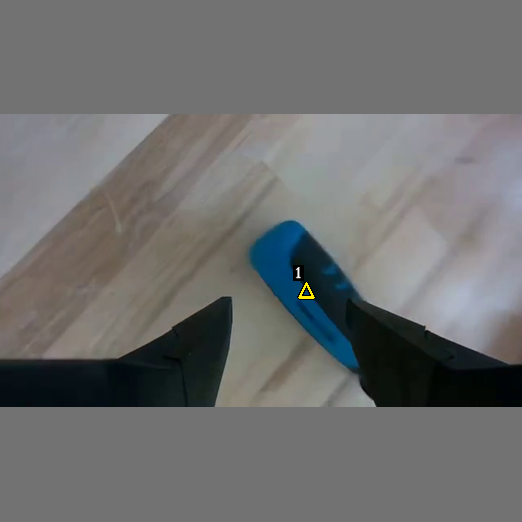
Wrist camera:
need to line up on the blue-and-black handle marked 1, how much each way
0.009 m to the right and 0.004 m up, then it's aligned.
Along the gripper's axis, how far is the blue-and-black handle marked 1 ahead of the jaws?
That'd be 0.010 m.
